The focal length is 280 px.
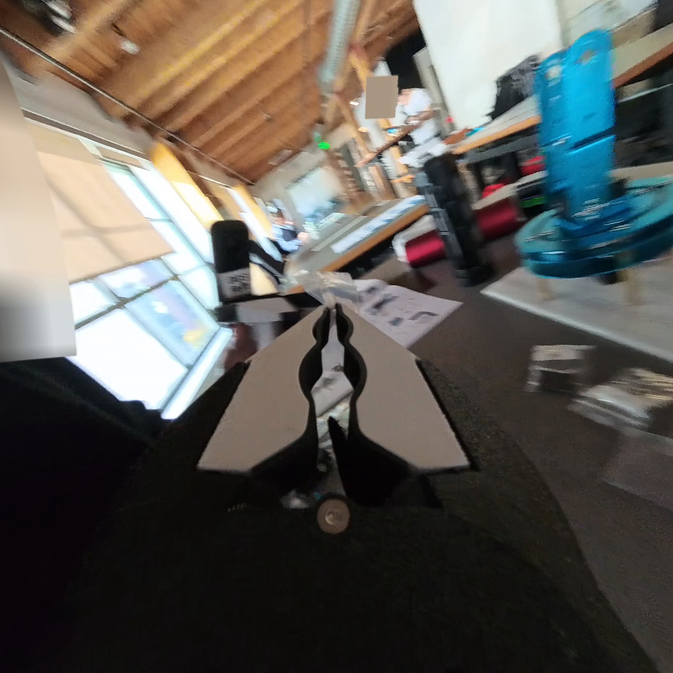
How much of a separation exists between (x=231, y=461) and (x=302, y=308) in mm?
211

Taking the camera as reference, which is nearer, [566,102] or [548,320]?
[566,102]

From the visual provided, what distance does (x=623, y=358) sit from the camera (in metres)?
0.221

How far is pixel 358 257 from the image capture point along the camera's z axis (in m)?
1.159

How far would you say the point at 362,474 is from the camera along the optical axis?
10.00 inches

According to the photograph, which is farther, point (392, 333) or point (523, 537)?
point (392, 333)

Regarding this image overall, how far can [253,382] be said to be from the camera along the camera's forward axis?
3.41 inches

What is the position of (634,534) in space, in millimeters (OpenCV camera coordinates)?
(154, 102, 146)

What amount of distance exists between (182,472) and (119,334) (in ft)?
9.913

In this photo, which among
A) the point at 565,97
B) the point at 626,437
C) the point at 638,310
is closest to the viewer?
the point at 626,437

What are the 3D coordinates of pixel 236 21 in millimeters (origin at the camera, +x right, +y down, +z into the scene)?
(-1204, -3777, 3386)

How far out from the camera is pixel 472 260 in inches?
16.06

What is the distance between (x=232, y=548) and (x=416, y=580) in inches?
1.19

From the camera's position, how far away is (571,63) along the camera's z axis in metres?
0.195

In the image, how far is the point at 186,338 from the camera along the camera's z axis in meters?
3.258

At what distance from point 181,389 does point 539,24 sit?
241.44 inches

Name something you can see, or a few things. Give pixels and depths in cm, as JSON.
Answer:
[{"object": "open manual", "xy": [400, 309], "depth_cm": 48.9}]

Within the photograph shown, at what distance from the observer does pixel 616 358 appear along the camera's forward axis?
0.733 feet
